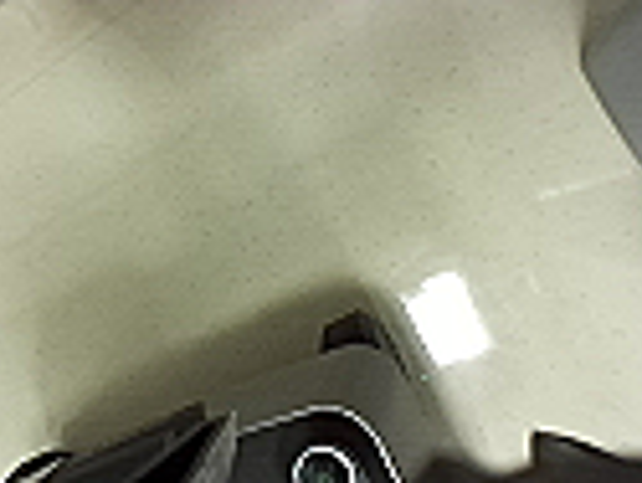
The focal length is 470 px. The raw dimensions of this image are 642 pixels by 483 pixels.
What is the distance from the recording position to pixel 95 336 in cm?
78.1

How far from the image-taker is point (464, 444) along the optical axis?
629mm

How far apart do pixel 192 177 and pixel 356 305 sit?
0.322m

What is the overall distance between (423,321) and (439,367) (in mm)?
66

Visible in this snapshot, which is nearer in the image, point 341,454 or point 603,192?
point 341,454

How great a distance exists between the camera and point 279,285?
68.7cm

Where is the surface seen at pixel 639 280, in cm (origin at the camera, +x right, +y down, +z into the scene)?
(39.0, 4.7, 57.6)

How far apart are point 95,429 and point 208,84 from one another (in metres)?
0.611

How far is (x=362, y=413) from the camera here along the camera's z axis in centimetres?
34.6

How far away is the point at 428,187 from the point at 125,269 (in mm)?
499

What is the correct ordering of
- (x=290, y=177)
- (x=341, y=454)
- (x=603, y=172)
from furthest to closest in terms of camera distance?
(x=290, y=177) → (x=603, y=172) → (x=341, y=454)

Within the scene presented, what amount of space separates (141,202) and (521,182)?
22.36 inches

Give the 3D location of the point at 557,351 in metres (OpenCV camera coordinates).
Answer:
(0.303, 0.142, 0.602)

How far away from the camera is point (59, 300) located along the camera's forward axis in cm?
79.6

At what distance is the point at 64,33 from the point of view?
761 mm

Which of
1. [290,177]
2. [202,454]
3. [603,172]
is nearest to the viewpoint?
[202,454]

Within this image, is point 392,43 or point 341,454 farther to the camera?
point 392,43

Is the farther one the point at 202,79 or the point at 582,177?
the point at 202,79

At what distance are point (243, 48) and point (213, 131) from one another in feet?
0.426

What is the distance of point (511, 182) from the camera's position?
60.3cm

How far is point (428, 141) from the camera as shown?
625 millimetres

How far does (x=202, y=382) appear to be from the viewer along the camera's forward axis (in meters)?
0.731

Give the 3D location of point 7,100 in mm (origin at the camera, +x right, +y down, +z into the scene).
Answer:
(-546, -247, 796)
